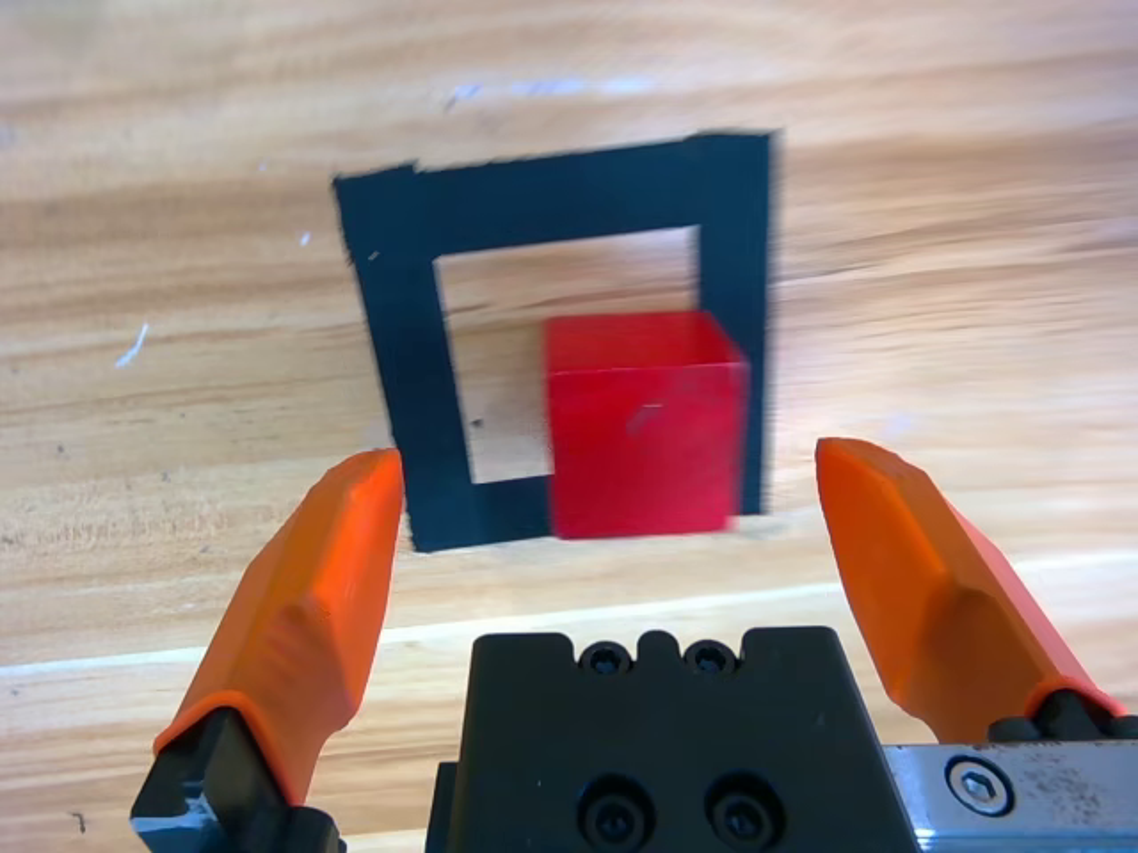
the red cube located at (646, 390) width ... 4.0 cm.
